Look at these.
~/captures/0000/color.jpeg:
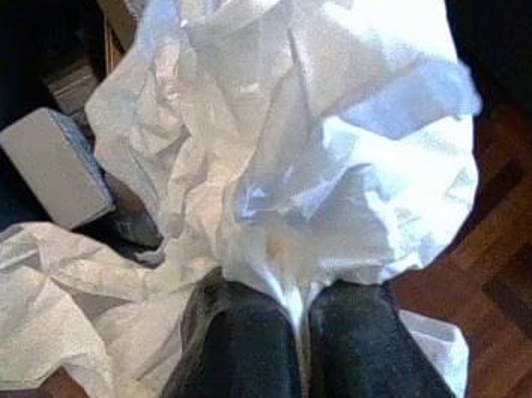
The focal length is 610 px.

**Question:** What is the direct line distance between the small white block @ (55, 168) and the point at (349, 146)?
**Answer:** 38.4 centimetres

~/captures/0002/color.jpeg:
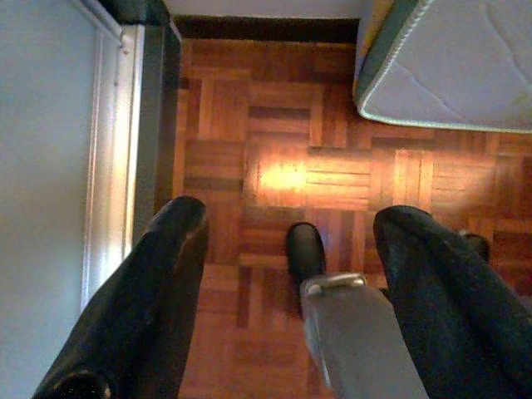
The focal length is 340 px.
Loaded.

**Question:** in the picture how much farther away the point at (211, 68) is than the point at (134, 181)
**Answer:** 11.0 centimetres

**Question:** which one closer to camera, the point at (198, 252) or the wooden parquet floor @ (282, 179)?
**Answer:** The point at (198, 252)

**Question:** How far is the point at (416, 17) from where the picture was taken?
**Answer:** 30.9 centimetres

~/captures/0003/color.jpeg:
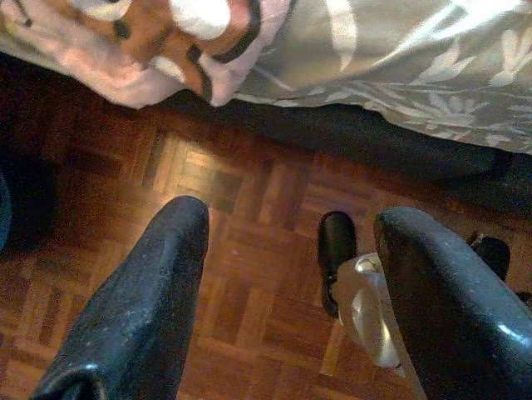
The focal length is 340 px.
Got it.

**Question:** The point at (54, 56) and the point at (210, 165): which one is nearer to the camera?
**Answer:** The point at (54, 56)

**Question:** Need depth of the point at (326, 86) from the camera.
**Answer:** 30.2 centimetres

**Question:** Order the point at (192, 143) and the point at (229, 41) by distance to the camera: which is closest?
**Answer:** The point at (229, 41)

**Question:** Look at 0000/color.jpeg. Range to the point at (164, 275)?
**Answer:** 11.3 centimetres

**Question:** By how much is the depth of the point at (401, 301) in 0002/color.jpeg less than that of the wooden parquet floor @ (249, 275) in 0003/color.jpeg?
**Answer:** 57.9 centimetres

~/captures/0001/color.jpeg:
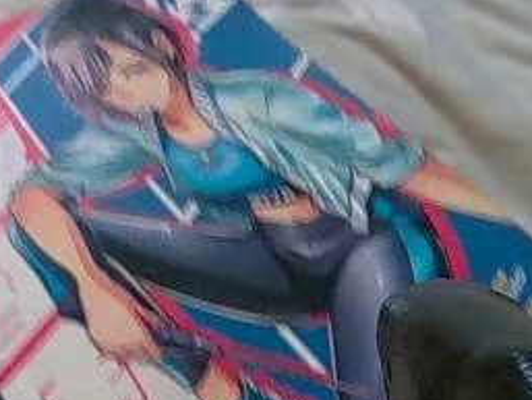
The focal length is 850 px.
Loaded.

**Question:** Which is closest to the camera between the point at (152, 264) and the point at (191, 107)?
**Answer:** The point at (152, 264)

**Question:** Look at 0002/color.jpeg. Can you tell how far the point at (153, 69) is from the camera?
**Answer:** 58.7 centimetres

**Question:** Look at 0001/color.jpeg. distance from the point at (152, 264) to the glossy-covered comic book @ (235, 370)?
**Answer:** 3.6 centimetres

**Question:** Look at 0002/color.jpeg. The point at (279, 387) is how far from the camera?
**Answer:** 65.6 centimetres

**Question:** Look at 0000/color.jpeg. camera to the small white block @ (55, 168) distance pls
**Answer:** 42.6 centimetres

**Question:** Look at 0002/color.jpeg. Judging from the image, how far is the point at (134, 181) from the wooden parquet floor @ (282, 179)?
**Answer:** 27.4 centimetres

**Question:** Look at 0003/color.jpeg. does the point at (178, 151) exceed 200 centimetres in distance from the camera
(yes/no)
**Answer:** No

